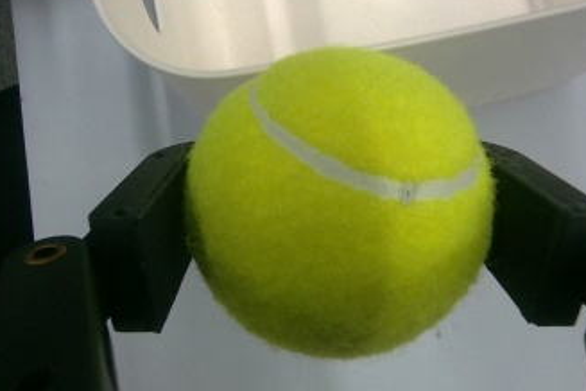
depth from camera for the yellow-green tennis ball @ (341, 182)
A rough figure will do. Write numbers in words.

Seven centimetres.

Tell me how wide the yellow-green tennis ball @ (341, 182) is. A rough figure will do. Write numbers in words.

Six centimetres.

